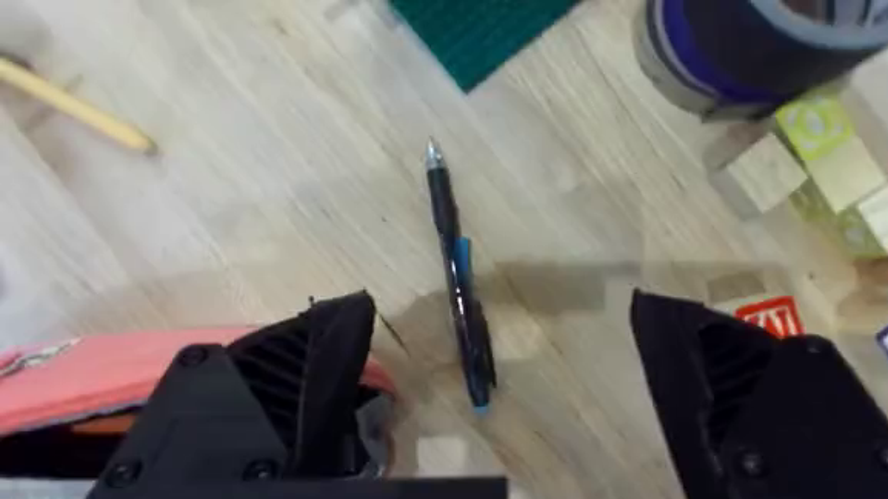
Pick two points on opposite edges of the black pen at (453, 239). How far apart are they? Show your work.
True size ≈ 14.7 cm
Endpoints: (433, 139), (487, 409)
Size in pixels = √((487 - 433)² + (409 - 139)²) = 275 px
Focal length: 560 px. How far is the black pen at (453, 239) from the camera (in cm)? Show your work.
Depth = focal length × true size / size in pixels = 560 × 14.7 / 275 = 29.9 cm
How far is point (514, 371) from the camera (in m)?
0.302
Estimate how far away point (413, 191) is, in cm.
30.6
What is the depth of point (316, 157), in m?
0.307
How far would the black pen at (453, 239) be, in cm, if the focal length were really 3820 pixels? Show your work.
Depth = focal length × true size / size in pixels = 3820 × 14.7 / 275 = 204.2 cm
